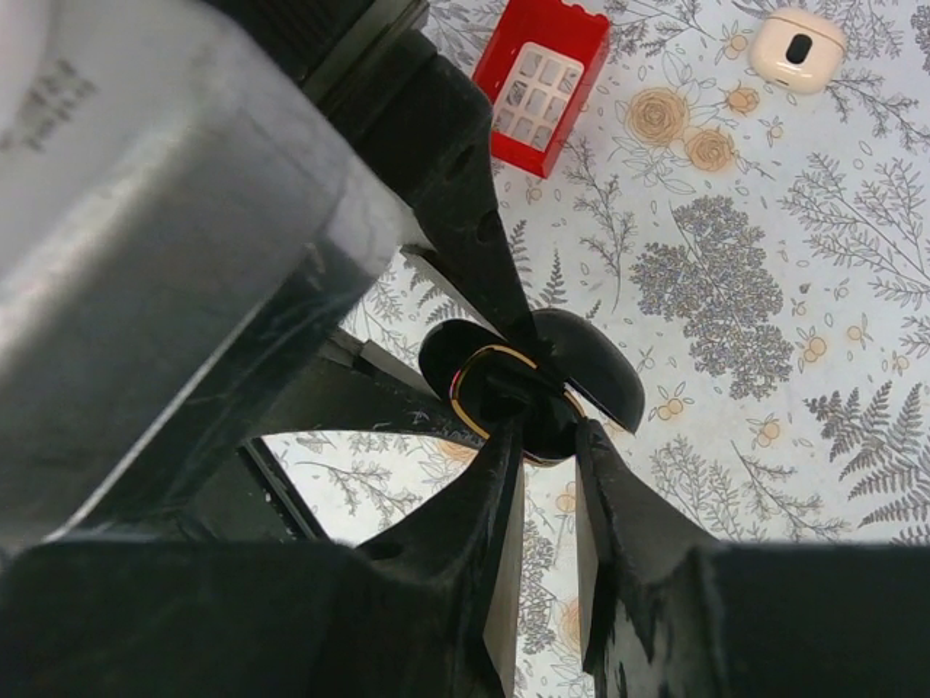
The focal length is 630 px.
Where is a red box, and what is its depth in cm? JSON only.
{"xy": [526, 146], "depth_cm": 37.7}
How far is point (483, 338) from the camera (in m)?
0.16
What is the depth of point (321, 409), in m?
0.13
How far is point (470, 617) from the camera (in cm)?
5.8
